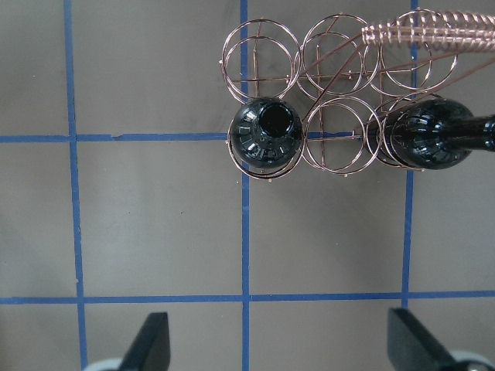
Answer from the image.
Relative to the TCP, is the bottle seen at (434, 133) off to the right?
yes
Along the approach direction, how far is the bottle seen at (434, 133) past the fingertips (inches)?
roughly 7.4 in
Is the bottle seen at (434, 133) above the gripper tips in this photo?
yes
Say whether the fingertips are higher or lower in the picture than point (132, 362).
higher
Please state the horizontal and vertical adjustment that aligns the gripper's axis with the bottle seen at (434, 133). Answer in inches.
right: 6.4 in, up: 3.6 in
